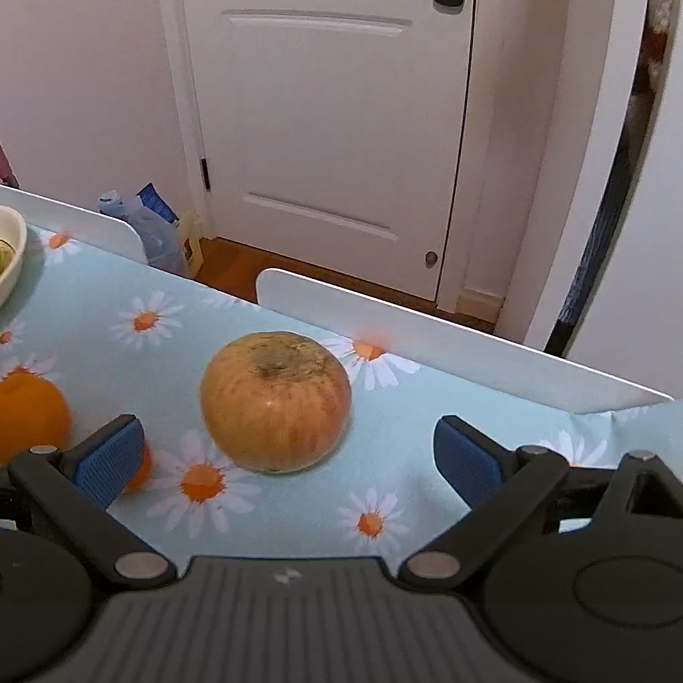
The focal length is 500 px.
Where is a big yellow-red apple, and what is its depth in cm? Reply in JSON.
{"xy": [276, 401], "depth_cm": 21.5}
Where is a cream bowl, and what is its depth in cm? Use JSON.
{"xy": [8, 277], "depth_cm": 33.9}
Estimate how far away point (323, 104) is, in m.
1.18
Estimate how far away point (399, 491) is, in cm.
23.9
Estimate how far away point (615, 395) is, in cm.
23.4
